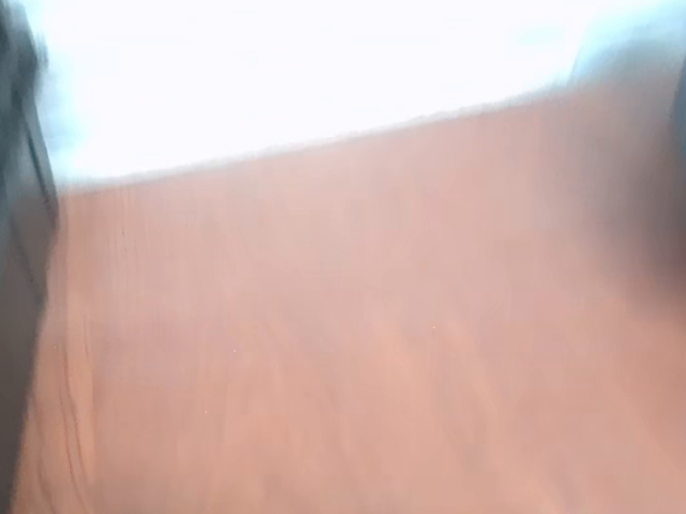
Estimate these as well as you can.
need distance pixel (621, 248) to pixel (70, 9)
I need it in cm.
approx. 34.0 centimetres
How far off is pixel (621, 248) from whoever took this picture (cm)?
approx. 38.8 centimetres
Tell me the distance between pixel (600, 511) and pixel (609, 402). I need it in cm.
approx. 5.3 centimetres
